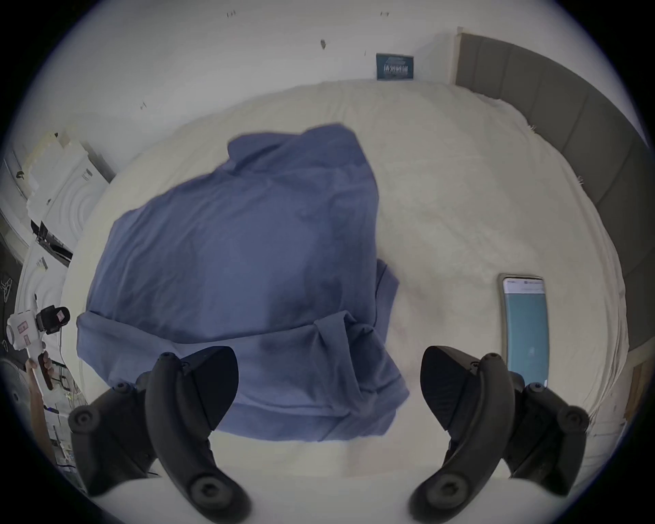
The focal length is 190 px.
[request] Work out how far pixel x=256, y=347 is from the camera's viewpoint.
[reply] 17.9 cm
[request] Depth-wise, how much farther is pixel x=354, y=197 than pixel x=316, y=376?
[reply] 2.8 cm
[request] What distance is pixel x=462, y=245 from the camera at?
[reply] 17.0 cm
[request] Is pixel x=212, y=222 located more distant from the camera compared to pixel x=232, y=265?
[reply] yes
